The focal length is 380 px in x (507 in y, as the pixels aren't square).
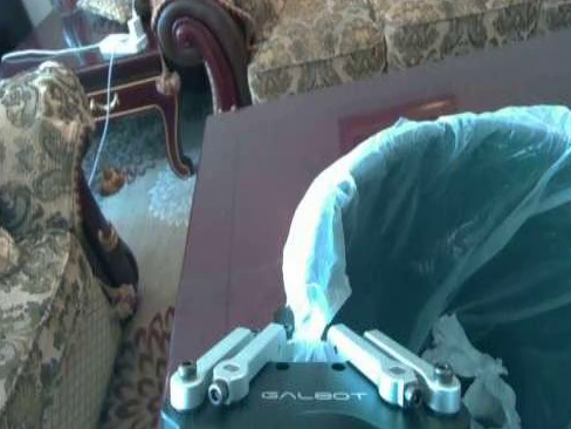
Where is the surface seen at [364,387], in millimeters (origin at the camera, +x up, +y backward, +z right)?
(-45, -133, 27)

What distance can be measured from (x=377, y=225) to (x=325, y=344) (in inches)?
3.35

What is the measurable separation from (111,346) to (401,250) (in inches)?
48.37

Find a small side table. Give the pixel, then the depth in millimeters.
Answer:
(125, 83), 1594 millimeters

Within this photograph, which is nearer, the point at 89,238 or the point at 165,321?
the point at 89,238

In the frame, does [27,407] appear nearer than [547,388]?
No

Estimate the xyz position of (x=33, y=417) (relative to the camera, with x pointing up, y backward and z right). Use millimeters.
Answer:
(-323, -810, -535)

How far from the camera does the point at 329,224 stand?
0.188m

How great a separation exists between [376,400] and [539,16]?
166.2cm

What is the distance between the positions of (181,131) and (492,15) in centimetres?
139.0

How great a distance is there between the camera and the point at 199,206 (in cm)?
89.1

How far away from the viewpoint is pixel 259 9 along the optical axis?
1.528 metres

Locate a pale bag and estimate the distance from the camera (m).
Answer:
(510, 236), 0.245 m

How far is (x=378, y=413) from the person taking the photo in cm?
12.0

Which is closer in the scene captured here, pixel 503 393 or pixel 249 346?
pixel 249 346

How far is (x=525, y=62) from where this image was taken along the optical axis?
3.380 feet

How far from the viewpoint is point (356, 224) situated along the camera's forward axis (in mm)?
213

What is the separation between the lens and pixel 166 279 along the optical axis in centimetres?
150.5

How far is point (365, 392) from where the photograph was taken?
0.427 ft
